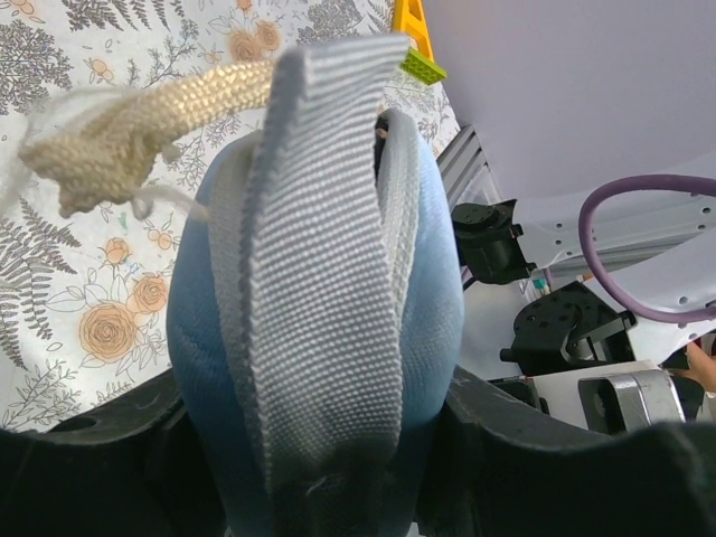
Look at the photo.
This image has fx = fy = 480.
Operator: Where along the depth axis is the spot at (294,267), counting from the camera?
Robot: That's 2.5 inches.
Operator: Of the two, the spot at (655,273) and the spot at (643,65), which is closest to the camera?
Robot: The spot at (655,273), by the look of it.
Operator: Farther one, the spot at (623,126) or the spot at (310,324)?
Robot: The spot at (623,126), it's more distant.
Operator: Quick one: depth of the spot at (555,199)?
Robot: I'd estimate 20.2 inches.
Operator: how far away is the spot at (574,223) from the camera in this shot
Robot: 19.0 inches.
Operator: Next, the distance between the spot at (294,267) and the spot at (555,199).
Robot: Roughly 19.8 inches in a straight line.
